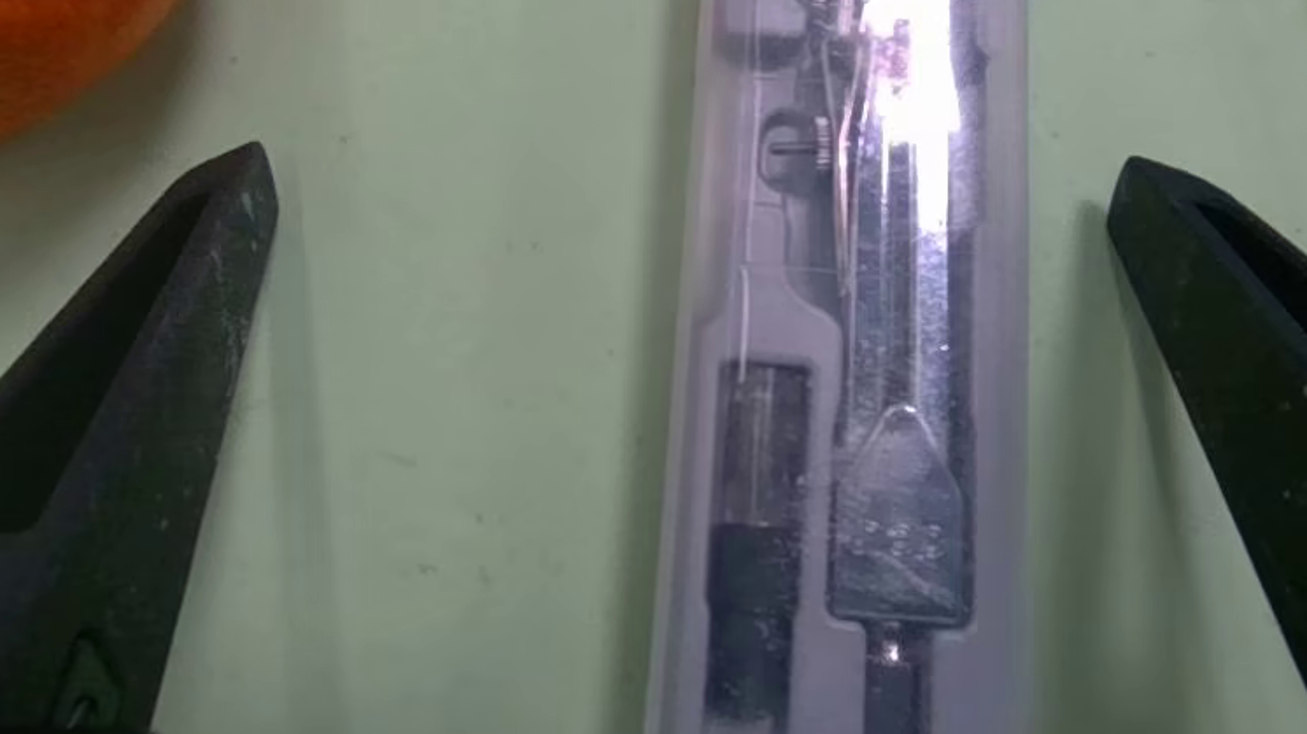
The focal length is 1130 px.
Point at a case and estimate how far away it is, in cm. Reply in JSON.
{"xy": [834, 715], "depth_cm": 10.8}
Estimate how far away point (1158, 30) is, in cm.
13.7
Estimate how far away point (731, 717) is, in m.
0.108
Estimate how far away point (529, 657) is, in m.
0.122
